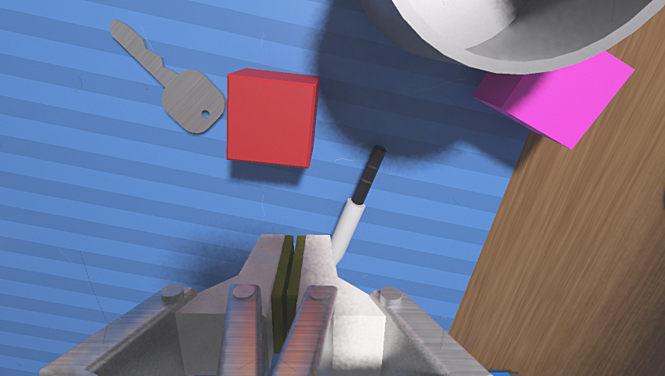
Is the separation between the cube at pixel column 557, row 96 and the camera under 31 cm?
(A) No (B) Yes
B
At what distance from the camera does the plug at pixel column 356, row 204 appear?
(A) 44.0 cm (B) 18.5 cm (C) 12.0 cm (D) 28.5 cm
B
What's the depth to the key at pixel column 179, row 88?
(A) 17.0 cm (B) 37.2 cm (C) 81.6 cm
A
Is the spot at pixel column 566, row 332 less than 10 cm from the camera?
(A) Yes (B) No
B
How far from the camera would you say the block at pixel column 271, row 117 is?
(A) 22.8 cm (B) 14.4 cm
B
How far back from the lens is the spot at pixel column 88, row 138?
(A) 3.5 cm (B) 18.2 cm (C) 10.5 cm (D) 6.1 cm
B
What distance is the spot at pixel column 139, row 94 from the camera at?
(A) 28.2 cm (B) 45.8 cm (C) 17.4 cm
C
